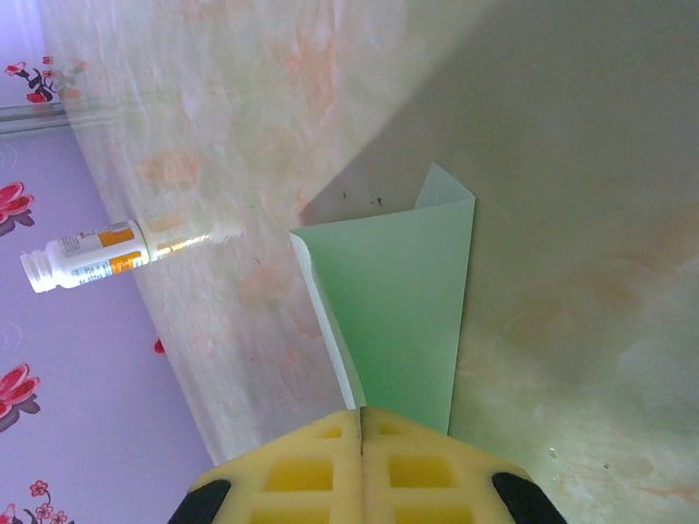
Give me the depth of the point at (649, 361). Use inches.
I'd say 3.1 in.
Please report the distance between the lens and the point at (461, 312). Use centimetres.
The camera is 11.2 cm from the point at (461, 312).
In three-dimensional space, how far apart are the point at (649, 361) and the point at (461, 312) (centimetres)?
My estimate is 4.3 cm.
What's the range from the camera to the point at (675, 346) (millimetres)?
74 mm from the camera.
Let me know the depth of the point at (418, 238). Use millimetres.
I'd say 105 mm.
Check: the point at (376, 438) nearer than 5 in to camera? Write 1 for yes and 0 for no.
1
